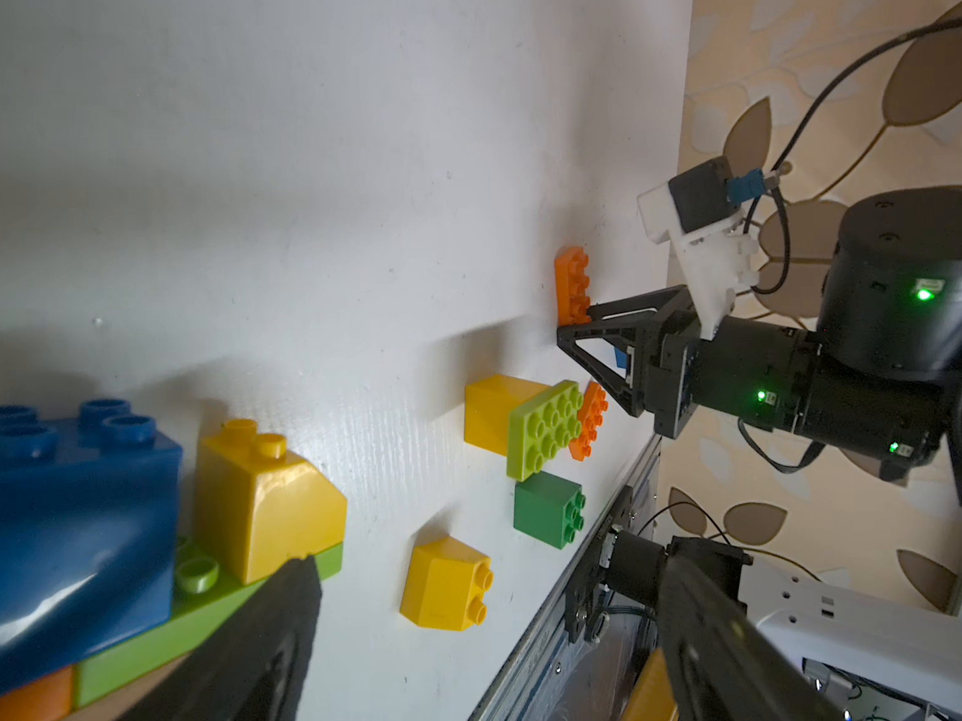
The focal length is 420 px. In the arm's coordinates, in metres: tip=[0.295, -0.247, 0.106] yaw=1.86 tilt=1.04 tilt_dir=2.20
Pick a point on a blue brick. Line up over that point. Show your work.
Blue brick: at (56, 528)
Spot straight below the gripper: (325, 504)
Offset right in the image ≈ -0.055 m
Offset up in the image ≈ 0.022 m (measured parallel to the ground, though from here the point appears below the landing spot)
Image right, in the arm's axes = (cos(yaw), sin(yaw)) = (cos(1.86), sin(1.86)) = (-0.285, 0.958)
Image up, in the arm's axes = (-sin(yaw), cos(yaw)) = (-0.958, -0.285)
Move = offset right × image right + offset up × image up = -0.055 × (-0.285, 0.958) + 0.022 × (-0.958, -0.285) = (-0.005, -0.059) m
New position = tip + move = (0.295, -0.247) + (-0.005, -0.059) = (0.290, -0.306) m
Length of the move = √((-0.005)² + (-0.059)²) = 0.059 m
Lined up already (within 0.02 m)? 0.059 ≥ 0.02, so no
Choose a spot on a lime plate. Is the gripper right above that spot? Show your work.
Lime plate: at (161, 647)
Spot straight below the gripper: (325, 504)
Offset right in the image ≈ -0.042 m
Offset up in the image ≈ -0.012 m
Image right, in the arm's axes = (cos(yaw), sin(yaw)) = (cos(1.86), sin(1.86)) = (-0.285, 0.958)
Image up, in the arm's axes = (-sin(yaw), cos(yaw)) = (-0.958, -0.285)
Move = offset right × image right + offset up × image up = -0.042 × (-0.285, 0.958) + (-0.012) × (-0.958, -0.285) = (0.023, -0.037) m
New position = tip + move = (0.295, -0.247) + (0.023, -0.037) = (0.318, -0.284) m
Length of the move = √(0.023² + (-0.037)²) = 0.044 m
Lined up (within 0.02 m)? 0.044 ≥ 0.02, so no
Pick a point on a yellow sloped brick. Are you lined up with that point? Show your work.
Yellow sloped brick: at (265, 495)
Spot straight below the gripper: (325, 504)
Offset right in the image ≈ -0.017 m
Offset up in the image ≈ 0.010 m
Image right, in the arm's axes = (cos(yaw), sin(yaw)) = (cos(1.86), sin(1.86)) = (-0.285, 0.958)
Image up, in the arm's axes = (-sin(yaw), cos(yaw)) = (-0.958, -0.285)
Move = offset right × image right + offset up × image up = -0.017 × (-0.285, 0.958) + 0.010 × (-0.958, -0.285) = (-0.005, -0.019) m
New position = tip + move = (0.295, -0.247) + (-0.005, -0.019) = (0.290, -0.266) m
Length of the move = √((-0.005)² + (-0.019)²) = 0.01965 m
Lined up (within 0.02 m)? 0.01965 < 0.02, so yes
